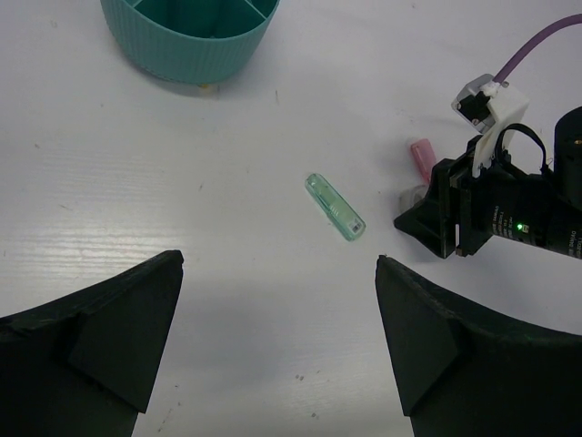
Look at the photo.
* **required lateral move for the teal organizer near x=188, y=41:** Left
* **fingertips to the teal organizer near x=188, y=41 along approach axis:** 197 mm
